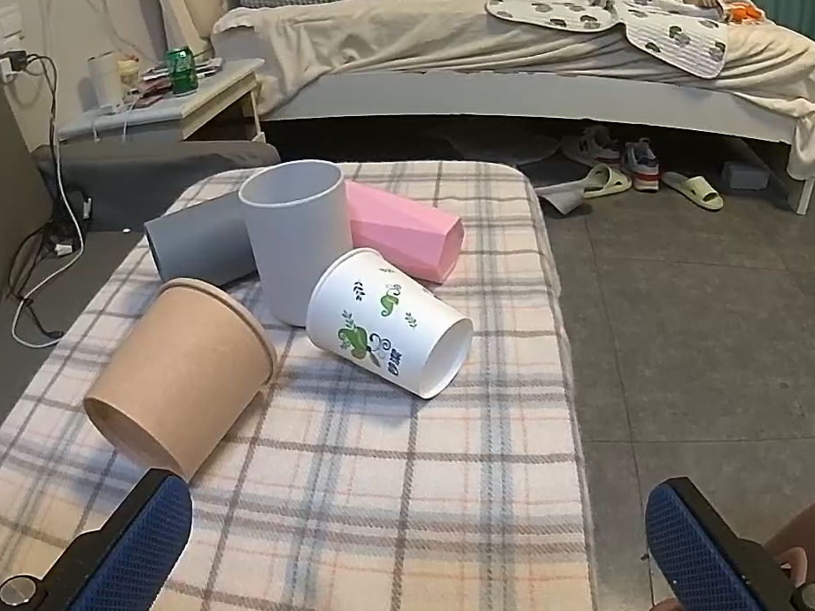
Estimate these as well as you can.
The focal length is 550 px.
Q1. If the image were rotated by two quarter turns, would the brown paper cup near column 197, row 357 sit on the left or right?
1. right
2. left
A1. 1

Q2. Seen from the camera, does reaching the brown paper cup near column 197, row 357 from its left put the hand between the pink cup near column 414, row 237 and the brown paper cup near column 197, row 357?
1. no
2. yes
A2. 1

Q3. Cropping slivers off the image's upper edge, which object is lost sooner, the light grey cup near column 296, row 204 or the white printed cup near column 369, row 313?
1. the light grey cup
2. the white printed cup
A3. 1

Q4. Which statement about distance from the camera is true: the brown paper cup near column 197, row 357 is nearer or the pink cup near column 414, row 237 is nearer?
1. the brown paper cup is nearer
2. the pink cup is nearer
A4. 1

